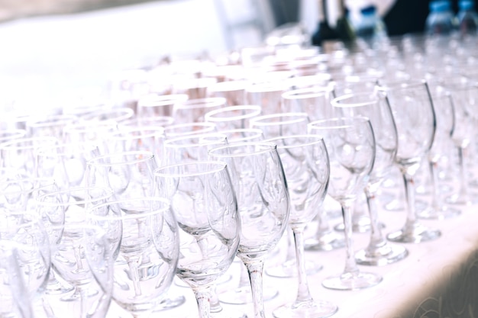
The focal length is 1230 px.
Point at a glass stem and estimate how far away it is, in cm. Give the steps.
Location: (301, 266)
Edge pixels: (298, 226), (303, 302)
Span in pixels = √((303 − 298)² + (302 − 226)²) = 76 px
Actual span ≈ 7.4 cm
Depth = focal length × actual span / span in pixels = 1230 × 7.4 / 76 = 119.8 cm
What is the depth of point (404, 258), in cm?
132.3
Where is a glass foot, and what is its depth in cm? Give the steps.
Location: (352, 281)
Edge pixels: (322, 284), (381, 278)
Span in pixels = √((381 − 322)² + (284 − 278)²) = 59 px
Actual span ≈ 6.1 cm
Depth = focal length × actual span / span in pixels = 1230 × 6.1 / 59 = 127.2 cm
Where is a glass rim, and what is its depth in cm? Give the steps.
Location: (128, 215)
Edge pixels: (85, 213), (170, 203)
Span in pixels = √((170 − 85)² + (213 − 203)²) = 86 px
Actual span ≈ 7.0 cm
Depth = focal length × actual span / span in pixels = 1230 × 7.0 / 86 = 100.1 cm
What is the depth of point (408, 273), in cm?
127.4
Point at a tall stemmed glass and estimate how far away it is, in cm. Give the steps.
Location: (379, 171)
Edge pixels: (369, 93), (383, 264)
Span in pixels = √((383 − 369)² + (264 − 93)²) = 172 px
Actual span ≈ 18.5 cm
Depth = focal length × actual span / span in pixels = 1230 × 18.5 / 172 = 132.3 cm
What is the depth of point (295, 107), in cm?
142.3
